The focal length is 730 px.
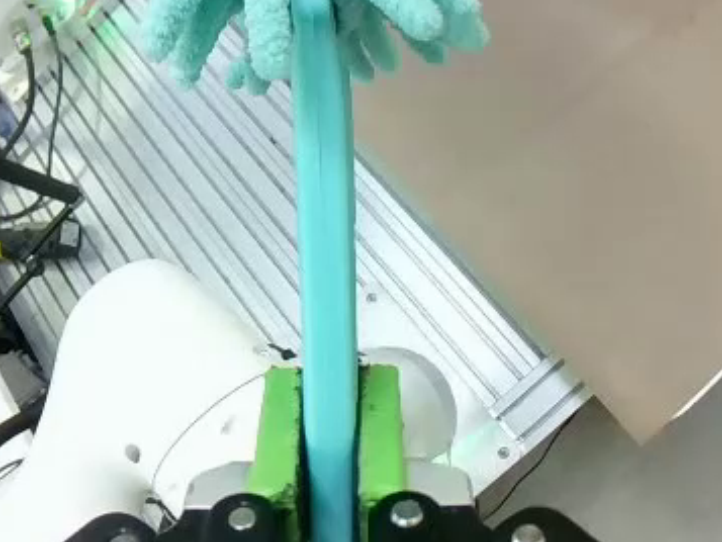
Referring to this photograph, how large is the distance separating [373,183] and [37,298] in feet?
1.628

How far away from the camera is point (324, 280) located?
0.118m

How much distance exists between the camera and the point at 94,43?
96.5 centimetres

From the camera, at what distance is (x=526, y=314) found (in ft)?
1.914

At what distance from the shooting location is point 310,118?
0.115 metres

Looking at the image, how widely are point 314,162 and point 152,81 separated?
2.872 ft

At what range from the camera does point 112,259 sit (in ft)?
2.944

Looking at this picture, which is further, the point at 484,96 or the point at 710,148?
the point at 484,96

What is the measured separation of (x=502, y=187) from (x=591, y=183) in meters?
0.075

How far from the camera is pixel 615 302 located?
56.2cm

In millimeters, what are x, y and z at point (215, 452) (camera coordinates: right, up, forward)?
(-77, -98, 381)

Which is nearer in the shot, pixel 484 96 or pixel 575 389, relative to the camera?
pixel 484 96

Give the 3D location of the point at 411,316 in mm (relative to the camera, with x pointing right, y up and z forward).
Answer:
(52, -47, 753)

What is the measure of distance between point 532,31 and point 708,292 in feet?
0.894

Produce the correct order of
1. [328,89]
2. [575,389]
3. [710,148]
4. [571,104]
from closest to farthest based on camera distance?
[328,89] < [710,148] < [571,104] < [575,389]

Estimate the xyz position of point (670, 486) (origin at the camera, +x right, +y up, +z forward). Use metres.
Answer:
(0.597, -0.420, 1.285)

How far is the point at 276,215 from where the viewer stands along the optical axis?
32.53 inches

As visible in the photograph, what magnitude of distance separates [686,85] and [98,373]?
50.6 cm

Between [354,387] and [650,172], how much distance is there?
513 millimetres

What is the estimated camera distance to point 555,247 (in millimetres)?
585

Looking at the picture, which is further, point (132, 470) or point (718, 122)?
point (718, 122)

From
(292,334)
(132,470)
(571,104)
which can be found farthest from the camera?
(292,334)

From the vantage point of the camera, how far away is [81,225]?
3.021 feet
